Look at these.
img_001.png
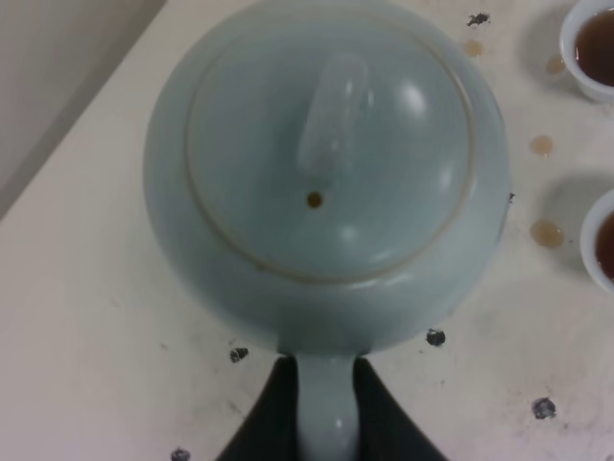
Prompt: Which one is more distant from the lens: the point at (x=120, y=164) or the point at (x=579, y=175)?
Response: Looks like the point at (x=120, y=164).

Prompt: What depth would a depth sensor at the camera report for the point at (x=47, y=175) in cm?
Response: 41.1 cm from the camera.

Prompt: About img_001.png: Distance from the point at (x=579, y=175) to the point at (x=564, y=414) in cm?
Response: Somewhere around 12.2 cm.

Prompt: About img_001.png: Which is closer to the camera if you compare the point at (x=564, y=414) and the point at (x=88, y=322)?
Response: the point at (x=564, y=414)

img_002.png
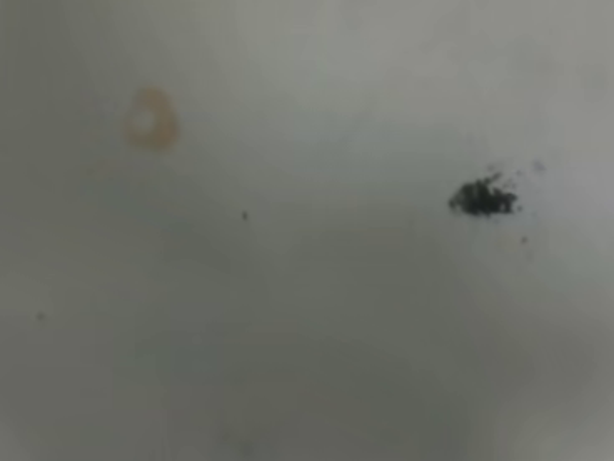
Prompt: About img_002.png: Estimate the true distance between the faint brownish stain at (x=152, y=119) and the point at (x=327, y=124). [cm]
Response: Just about 3.3 cm.

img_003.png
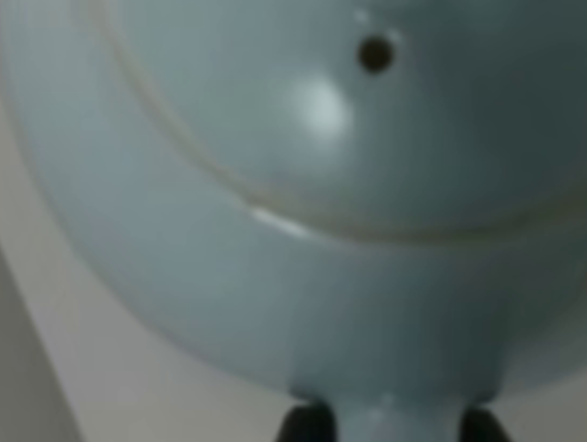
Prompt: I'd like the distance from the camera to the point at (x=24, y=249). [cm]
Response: About 34.8 cm from the camera.

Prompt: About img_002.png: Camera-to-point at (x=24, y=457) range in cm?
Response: I'd say 19.4 cm.

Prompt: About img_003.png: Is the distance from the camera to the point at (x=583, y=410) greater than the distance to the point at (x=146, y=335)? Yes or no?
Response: No.

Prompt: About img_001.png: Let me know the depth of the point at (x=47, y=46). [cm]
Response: The depth is 39.2 cm.

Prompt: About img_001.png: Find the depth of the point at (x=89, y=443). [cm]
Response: That's 35.2 cm.

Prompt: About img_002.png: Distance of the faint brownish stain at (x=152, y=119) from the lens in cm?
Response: Maybe 19.1 cm.

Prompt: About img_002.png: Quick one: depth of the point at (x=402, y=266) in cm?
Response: Roughly 18.0 cm from the viewpoint.

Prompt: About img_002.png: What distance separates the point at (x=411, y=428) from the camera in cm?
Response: It's 17.9 cm away.

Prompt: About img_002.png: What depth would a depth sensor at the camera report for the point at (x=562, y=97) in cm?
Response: It's about 17.6 cm away.

